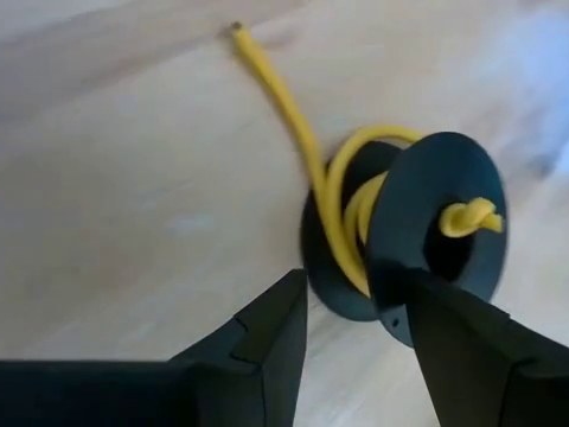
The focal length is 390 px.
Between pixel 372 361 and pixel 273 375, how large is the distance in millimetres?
98

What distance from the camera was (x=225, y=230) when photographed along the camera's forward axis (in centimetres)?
11.5

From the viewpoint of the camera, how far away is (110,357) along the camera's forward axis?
101mm

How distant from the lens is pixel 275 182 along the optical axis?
12.2 cm

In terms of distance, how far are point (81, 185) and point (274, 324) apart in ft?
0.197

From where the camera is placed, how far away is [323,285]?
0.132 metres

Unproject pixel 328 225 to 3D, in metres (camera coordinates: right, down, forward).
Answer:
(0.015, 0.004, 0.126)

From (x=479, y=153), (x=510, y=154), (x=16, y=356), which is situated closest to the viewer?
(x=16, y=356)

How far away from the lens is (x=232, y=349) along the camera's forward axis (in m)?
0.061

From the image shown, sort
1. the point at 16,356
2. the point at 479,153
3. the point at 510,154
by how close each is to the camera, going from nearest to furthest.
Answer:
the point at 16,356 → the point at 479,153 → the point at 510,154

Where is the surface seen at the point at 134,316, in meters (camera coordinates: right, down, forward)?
(-0.039, 0.027, 0.104)

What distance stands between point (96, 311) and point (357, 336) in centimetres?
9.0

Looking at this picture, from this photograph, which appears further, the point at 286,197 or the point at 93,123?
the point at 286,197

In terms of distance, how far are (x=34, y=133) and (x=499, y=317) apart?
0.347ft

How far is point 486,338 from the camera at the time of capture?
6.1 cm

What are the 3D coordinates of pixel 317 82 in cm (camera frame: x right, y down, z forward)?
(1.1, -4.4, 12.8)

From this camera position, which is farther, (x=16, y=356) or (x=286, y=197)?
(x=286, y=197)

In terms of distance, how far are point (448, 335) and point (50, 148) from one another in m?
0.096

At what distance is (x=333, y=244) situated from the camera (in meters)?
0.126

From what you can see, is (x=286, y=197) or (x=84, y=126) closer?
(x=84, y=126)

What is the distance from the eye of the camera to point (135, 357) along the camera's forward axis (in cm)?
10.5

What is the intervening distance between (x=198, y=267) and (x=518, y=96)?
0.183 metres

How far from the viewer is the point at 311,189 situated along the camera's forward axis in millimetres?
129
